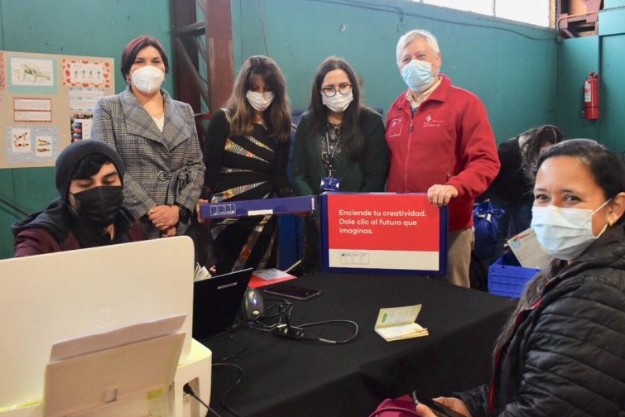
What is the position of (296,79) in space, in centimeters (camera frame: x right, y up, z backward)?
(-12, 101, -421)

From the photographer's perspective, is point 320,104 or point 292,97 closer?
point 320,104

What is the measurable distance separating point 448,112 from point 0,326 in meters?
1.89

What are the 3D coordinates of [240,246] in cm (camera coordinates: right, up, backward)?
(-32, -17, -245)

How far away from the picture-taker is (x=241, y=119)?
7.86 feet

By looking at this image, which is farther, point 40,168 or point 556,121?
point 556,121

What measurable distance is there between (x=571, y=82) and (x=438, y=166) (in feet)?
18.0

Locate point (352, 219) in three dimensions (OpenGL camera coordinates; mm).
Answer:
(152, -42, -2076)

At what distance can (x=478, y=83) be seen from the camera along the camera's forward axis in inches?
227

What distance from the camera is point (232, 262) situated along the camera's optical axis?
8.00ft

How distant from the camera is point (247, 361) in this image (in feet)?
4.26

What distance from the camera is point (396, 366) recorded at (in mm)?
1327

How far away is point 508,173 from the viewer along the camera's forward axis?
13.2 feet

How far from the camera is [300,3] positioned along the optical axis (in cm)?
420

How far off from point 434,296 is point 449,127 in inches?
32.1

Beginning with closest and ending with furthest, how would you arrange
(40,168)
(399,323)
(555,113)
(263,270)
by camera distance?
(399,323), (263,270), (40,168), (555,113)

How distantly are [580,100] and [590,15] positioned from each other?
1.04 metres

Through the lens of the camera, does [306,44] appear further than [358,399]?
Yes

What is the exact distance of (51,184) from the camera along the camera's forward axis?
3323 mm

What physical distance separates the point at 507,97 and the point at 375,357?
556cm

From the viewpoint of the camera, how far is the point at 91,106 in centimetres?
335

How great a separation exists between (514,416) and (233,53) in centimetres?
330

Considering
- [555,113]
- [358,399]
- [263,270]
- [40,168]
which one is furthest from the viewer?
[555,113]
